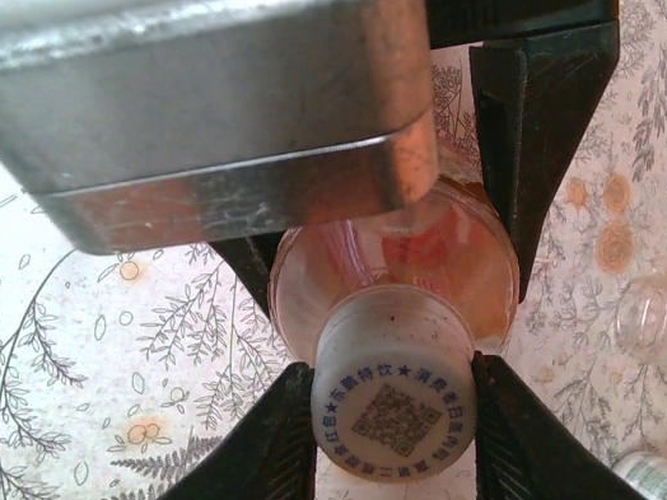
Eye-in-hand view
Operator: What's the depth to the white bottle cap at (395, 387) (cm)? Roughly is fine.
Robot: About 8 centimetres
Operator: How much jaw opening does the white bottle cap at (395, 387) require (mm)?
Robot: About 28 millimetres
